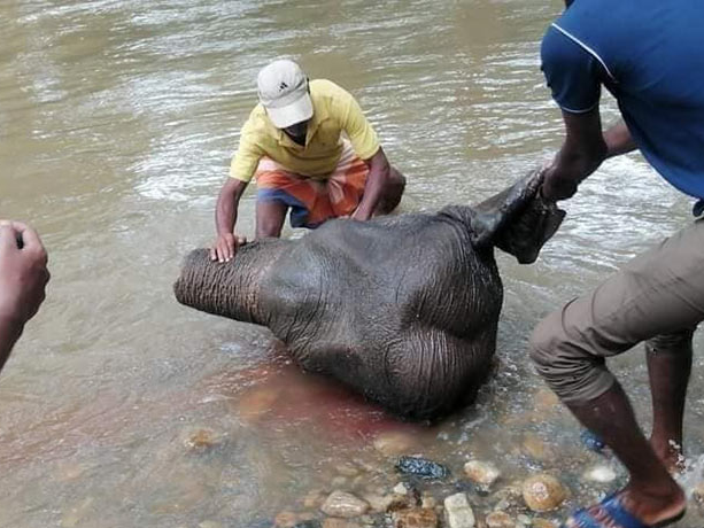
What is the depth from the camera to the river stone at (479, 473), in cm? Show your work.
Edges: (463, 472), (500, 472)
Real span parallel to the image plane ≈ 12.8 cm
Apparent span = 500 - 463 = 37 px
Focal length ≈ 930 px
Distance = focal length * real span / apparent span = 930 * 12.8 / 37 = 321.7 cm
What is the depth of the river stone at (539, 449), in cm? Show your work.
Edges: (521, 442), (553, 455)
Real span parallel to the image plane ≈ 12.5 cm
Apparent span = sqrt((553 - 521)^2 + (455 - 442)^2) = 35 px
Distance = focal length * real span / apparent span = 930 * 12.5 / 35 = 332.1 cm
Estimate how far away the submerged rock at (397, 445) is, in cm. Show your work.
Edges: (372, 445), (417, 441)
Real span parallel to the image plane ≈ 17.1 cm
Apparent span = sqrt((417 - 372)^2 + (445 - 441)^2) = 45 px
Distance = focal length * real span / apparent span = 930 * 17.1 / 45 = 353.4 cm
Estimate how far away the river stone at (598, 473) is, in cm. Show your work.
Edges: (584, 472), (616, 477)
Real span parallel to the image plane ≈ 11.0 cm
Apparent span = sqrt((616 - 584)^2 + (477 - 472)^2) = 32 px
Distance = focal length * real span / apparent span = 930 * 11.0 / 32 = 319.7 cm
